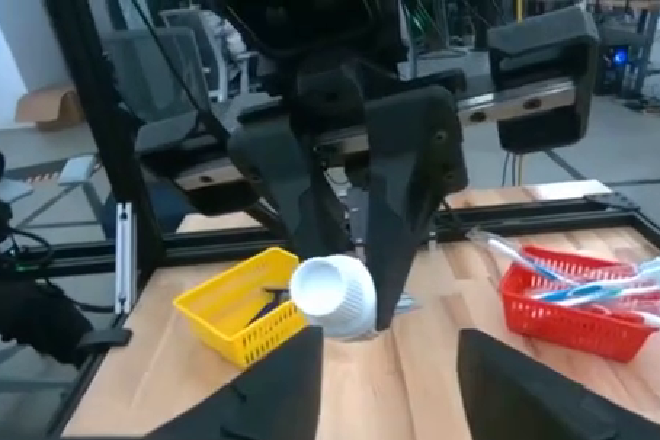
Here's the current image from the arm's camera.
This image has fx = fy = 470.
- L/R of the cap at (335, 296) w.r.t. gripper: left
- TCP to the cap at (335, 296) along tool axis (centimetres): 1.0
